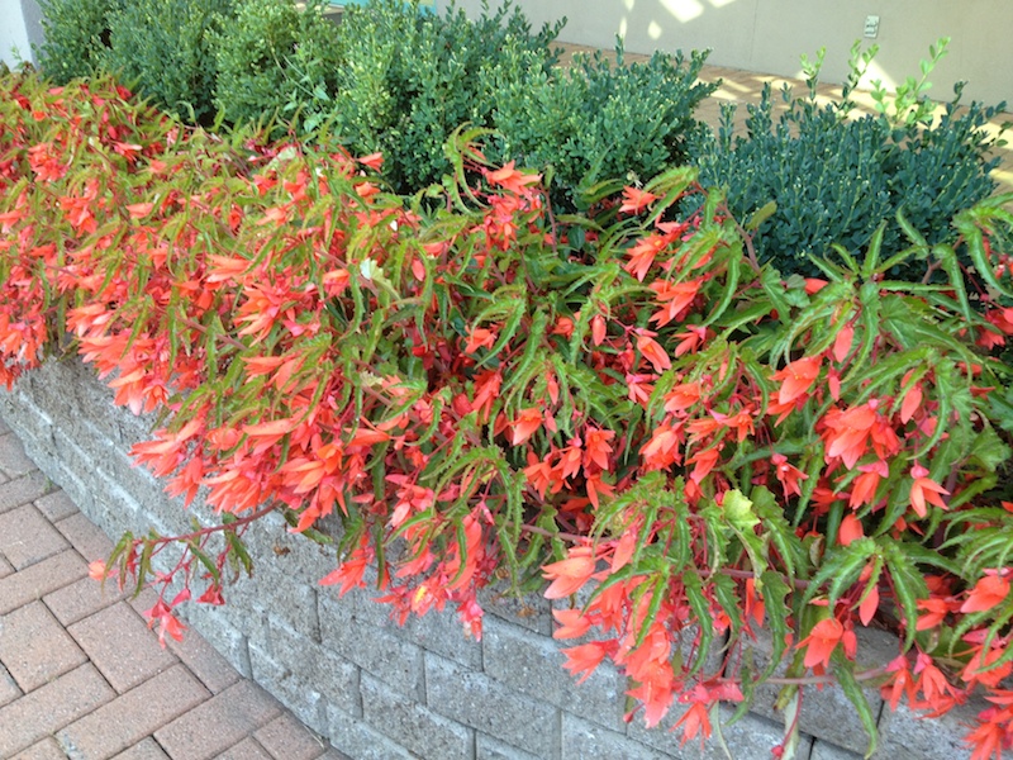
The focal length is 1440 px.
Query: The concrete block at (550, 675) from the shrub at (850, 167), distance?
A. 3.1 feet B. 1.4 feet C. 2.1 feet
Result: A
Query: How far does the shrub at (850, 167) extend at its longest?
A. 2.8 feet B. 9.7 feet C. 5.2 feet D. 1.5 feet
Result: D
Query: More than 0.07 feet wide: is that true of the green leaf at (904, 584)?
A. No B. Yes
Result: B
Query: Now determine: the paver brick at (122, 646) or the green leaf at (904, 584), which is farther from the camera?
A. the paver brick B. the green leaf
Result: A
